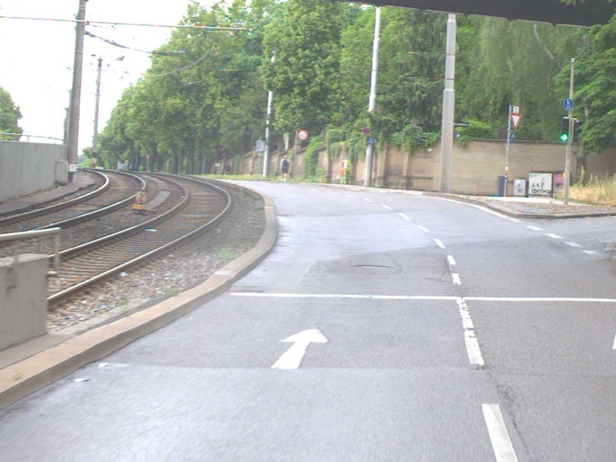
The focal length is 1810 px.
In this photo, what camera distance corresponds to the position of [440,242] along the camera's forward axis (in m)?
40.4

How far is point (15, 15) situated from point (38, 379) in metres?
35.8

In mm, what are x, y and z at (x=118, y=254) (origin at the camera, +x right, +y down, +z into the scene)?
(-3650, 447, 35081)

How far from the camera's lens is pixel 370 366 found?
51.4 ft

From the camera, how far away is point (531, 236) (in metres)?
43.4

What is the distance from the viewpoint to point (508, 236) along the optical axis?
43331 mm

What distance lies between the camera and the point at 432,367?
15.7 meters

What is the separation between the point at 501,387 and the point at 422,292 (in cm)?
1160

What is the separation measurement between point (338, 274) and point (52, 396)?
53.9ft

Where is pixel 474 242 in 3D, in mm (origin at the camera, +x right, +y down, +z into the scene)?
(3744, 251, 40701)

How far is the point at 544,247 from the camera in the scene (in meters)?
39.4

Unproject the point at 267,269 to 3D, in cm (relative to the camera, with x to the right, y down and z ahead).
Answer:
(-67, 64, 3019)

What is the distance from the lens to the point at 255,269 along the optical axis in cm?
2892

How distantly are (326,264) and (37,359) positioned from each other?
18.1 meters

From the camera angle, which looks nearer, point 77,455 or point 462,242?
point 77,455

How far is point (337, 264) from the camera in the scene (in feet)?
105

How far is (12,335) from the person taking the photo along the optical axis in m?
14.3

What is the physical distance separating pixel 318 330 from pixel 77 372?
558 cm

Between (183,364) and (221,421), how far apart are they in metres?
3.69
